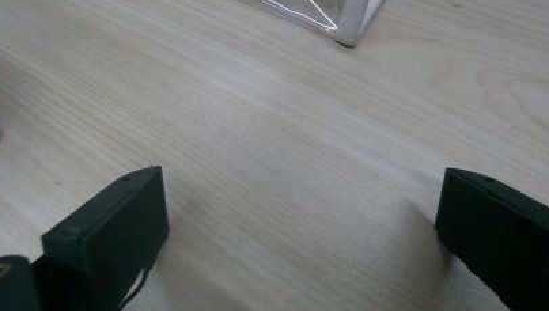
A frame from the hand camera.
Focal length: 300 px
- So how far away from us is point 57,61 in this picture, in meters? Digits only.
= 0.134
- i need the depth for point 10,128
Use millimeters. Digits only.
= 117
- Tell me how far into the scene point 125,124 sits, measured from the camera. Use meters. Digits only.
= 0.118
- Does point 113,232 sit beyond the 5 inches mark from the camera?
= no
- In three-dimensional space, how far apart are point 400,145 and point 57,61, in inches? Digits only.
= 6.0
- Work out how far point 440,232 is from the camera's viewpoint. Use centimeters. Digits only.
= 9.5
